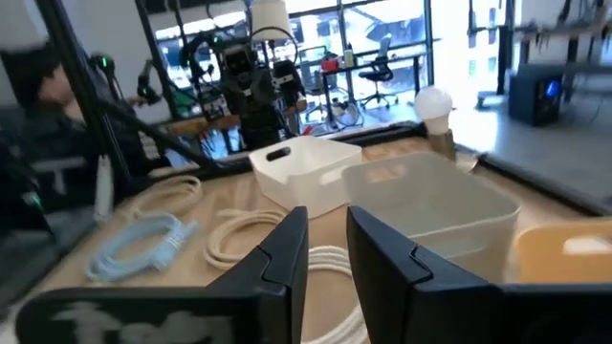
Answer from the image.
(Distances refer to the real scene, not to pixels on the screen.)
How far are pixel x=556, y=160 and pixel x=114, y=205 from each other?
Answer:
About 298.6 centimetres.
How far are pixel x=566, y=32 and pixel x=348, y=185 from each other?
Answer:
About 382.4 centimetres.
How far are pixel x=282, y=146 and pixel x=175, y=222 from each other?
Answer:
About 25.5 centimetres.
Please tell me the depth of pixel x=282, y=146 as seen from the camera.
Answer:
Its depth is about 65.0 centimetres.
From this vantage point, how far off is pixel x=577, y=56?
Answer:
317.4 centimetres from the camera.
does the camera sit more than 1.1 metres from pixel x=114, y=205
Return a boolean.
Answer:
false
